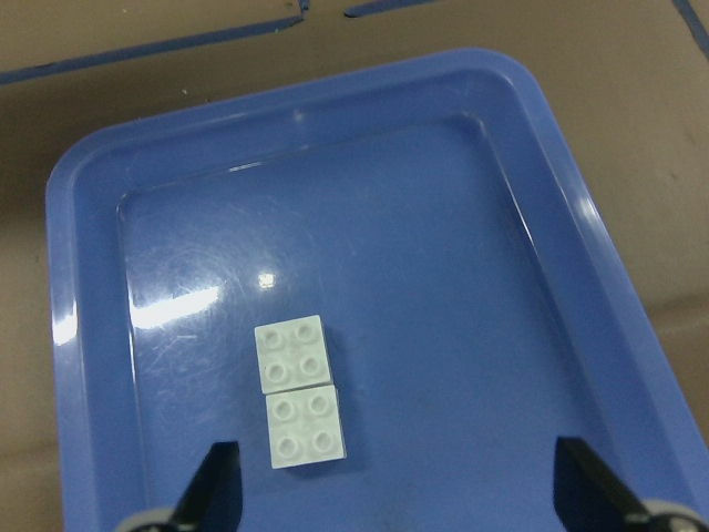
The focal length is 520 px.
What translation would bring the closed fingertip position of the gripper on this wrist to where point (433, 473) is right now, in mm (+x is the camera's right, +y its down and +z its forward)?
(24, 39, 79)

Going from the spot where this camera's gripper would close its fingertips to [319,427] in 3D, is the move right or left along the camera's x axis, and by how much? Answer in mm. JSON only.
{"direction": "left", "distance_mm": 28}

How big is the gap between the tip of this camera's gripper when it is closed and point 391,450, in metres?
0.09

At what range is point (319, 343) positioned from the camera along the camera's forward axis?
242 millimetres

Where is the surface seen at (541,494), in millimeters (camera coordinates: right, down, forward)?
(84, 104, 234)

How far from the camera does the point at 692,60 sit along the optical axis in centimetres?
31.8

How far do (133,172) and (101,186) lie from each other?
0.73 inches

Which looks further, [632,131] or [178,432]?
[632,131]

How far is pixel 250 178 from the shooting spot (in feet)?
0.98

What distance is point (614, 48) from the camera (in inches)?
12.73

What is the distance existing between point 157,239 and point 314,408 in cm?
13.2

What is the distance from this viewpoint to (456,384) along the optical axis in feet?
0.83

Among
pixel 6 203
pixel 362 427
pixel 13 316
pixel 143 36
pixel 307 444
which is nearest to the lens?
pixel 307 444

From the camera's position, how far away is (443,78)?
28.8 cm

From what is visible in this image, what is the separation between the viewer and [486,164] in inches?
11.58

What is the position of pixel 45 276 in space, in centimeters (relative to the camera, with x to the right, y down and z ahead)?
(-17.1, 0.6, 28.2)

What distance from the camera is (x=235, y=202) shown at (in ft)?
0.96

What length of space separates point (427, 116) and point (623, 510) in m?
0.24

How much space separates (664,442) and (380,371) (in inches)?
4.94

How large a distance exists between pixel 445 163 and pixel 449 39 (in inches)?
3.70

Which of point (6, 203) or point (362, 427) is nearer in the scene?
point (362, 427)

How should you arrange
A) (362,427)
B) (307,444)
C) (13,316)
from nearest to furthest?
(307,444) → (362,427) → (13,316)

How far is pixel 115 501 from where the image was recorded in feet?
0.74

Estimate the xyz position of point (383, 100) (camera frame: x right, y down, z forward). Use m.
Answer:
(0.015, -0.094, 0.291)

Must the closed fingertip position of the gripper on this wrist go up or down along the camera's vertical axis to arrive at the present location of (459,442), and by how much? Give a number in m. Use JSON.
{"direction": "down", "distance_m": 0.026}

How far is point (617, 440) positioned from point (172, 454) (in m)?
0.21

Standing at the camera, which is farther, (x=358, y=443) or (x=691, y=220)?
(x=691, y=220)
